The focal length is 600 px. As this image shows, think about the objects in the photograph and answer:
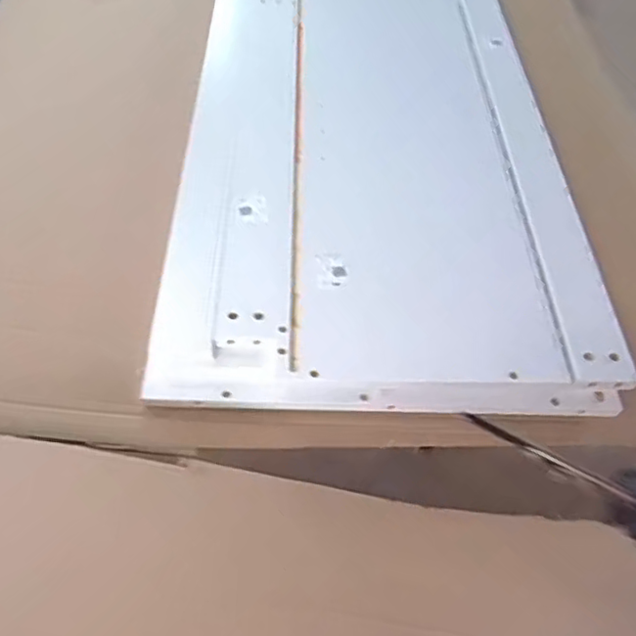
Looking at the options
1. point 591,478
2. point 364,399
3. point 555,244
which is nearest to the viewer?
point 591,478

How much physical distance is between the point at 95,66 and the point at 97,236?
362 mm

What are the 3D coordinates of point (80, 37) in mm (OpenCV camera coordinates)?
(-447, -528, 1128)

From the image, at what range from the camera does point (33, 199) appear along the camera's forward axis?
36.48 inches

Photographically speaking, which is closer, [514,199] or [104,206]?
[514,199]

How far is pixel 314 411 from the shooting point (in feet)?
2.256

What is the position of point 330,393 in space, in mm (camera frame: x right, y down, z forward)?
(14, 85, 676)

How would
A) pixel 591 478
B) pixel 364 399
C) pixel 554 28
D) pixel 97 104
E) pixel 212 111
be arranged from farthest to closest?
pixel 554 28 > pixel 97 104 > pixel 212 111 > pixel 364 399 > pixel 591 478

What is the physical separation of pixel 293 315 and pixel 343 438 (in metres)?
0.154

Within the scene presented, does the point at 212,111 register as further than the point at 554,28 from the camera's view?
No

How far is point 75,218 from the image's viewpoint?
93.7 centimetres

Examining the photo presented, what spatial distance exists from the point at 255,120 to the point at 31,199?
0.365m

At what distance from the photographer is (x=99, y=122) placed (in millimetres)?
1023

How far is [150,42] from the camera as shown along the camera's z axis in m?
1.115

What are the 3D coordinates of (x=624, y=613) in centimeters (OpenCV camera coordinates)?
(27.2, 26.1, 53.2)

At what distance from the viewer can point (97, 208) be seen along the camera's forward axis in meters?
0.955

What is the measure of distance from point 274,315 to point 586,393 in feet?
1.206

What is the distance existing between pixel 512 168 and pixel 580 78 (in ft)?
2.605

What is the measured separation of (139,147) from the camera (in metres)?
1.013

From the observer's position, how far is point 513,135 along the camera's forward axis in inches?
35.94

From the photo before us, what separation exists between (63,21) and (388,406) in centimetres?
101.2

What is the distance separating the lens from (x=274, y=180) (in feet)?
2.699
